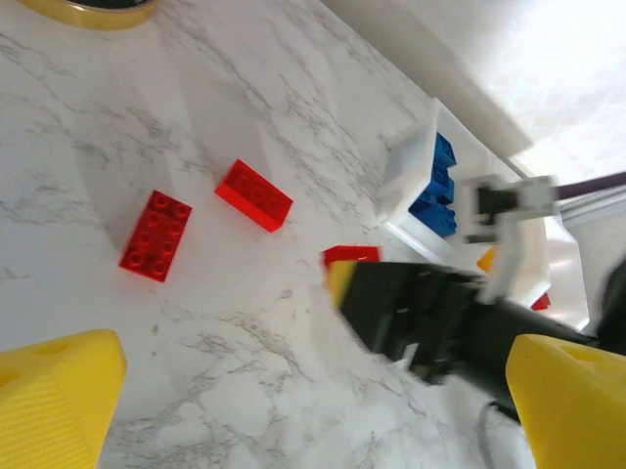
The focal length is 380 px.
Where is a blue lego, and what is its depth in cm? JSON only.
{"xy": [444, 153], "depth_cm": 45.9}
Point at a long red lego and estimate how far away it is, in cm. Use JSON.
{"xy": [151, 249], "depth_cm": 26.4}
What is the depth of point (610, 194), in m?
0.807
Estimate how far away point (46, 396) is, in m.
0.066
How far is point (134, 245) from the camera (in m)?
0.259
